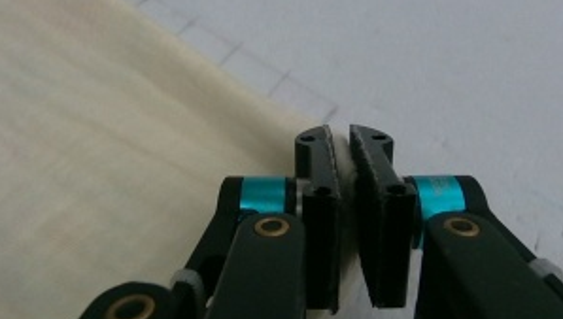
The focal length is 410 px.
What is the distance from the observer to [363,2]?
0.15 m

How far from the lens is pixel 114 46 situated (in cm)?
12.1

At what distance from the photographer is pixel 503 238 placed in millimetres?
64

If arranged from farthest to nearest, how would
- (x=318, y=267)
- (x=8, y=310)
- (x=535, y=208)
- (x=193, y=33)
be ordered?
(x=193, y=33) → (x=535, y=208) → (x=8, y=310) → (x=318, y=267)

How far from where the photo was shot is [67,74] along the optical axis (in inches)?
5.07

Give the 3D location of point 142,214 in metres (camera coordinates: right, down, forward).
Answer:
(-0.037, 0.014, 0.111)

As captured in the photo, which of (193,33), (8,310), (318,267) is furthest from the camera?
(193,33)

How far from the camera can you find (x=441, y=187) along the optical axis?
0.260ft

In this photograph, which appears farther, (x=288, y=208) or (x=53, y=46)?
(x=53, y=46)

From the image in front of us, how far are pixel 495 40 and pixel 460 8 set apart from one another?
0.02 metres

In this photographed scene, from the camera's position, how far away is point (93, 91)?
127 mm

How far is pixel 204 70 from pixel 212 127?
1.7 cm

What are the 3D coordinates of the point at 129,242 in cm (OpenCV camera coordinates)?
(-3.9, 2.1, 10.7)

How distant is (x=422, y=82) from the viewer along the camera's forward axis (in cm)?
13.7

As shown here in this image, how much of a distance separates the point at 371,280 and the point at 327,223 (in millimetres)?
17

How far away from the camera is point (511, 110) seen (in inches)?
5.32

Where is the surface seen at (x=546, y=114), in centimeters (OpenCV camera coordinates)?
(9.1, -1.5, 13.5)

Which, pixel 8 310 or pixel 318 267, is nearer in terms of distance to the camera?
pixel 318 267

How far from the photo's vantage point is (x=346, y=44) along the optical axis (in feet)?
0.47

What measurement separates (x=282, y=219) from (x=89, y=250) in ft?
0.20

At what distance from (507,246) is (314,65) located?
0.297 ft

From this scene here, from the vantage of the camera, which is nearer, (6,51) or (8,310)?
(8,310)

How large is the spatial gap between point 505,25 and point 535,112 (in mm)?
40
